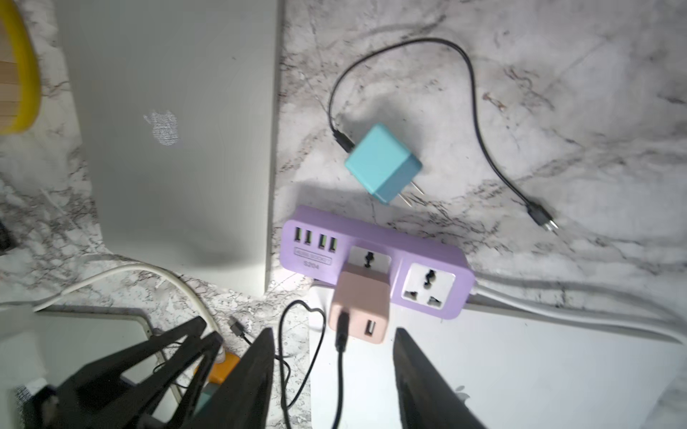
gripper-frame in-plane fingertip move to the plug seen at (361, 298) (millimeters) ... right by 17 and down by 42
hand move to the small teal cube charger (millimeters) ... right by 33, up by 37 and forward by 109
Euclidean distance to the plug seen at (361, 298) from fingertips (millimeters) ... 79
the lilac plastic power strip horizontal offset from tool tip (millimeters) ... left by 19
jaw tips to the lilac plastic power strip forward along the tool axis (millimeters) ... 107
